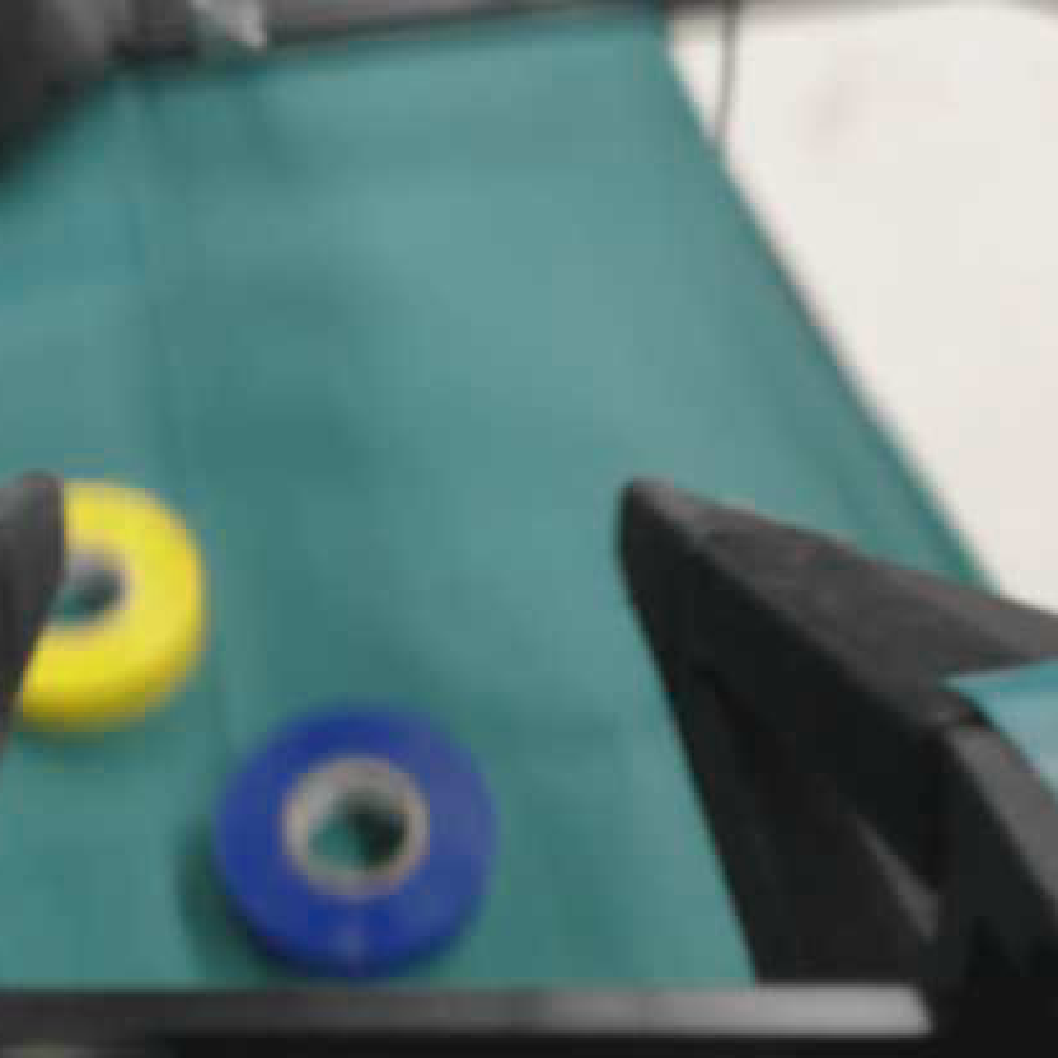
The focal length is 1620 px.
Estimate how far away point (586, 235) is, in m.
0.62
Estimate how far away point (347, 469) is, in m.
0.55
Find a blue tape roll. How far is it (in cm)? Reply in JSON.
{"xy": [334, 919], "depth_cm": 42.3}
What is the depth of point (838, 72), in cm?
69.5
